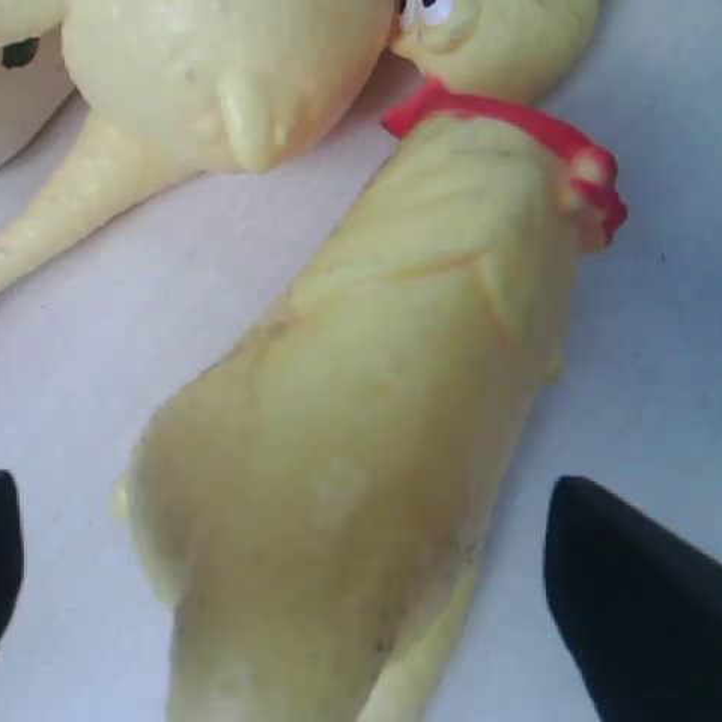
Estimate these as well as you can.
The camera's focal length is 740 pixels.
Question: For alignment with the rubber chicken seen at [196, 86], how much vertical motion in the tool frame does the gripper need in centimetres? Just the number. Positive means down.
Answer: -6.4

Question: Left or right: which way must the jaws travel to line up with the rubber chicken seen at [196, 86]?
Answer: left

